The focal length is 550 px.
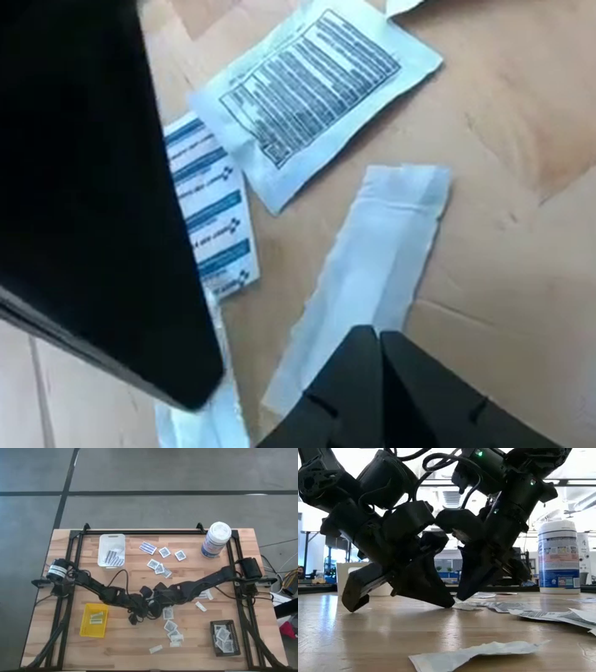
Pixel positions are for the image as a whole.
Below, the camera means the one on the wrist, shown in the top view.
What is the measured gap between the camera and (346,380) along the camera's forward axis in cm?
8.0

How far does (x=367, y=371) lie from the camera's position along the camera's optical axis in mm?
83

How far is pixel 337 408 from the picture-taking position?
0.232 ft

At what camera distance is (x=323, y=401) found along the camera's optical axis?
73 mm

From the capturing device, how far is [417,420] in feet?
0.24

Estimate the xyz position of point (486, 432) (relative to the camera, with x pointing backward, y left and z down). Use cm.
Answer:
(-6.4, -2.3, 2.5)

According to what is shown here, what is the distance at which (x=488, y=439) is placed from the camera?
6.1cm

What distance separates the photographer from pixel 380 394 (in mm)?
75

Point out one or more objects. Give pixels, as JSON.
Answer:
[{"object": "printed white packet", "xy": [317, 88]}, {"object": "pale narrow strip", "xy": [372, 254]}, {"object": "blue-and-white bandage strip", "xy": [204, 212]}]

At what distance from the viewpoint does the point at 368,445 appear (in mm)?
61
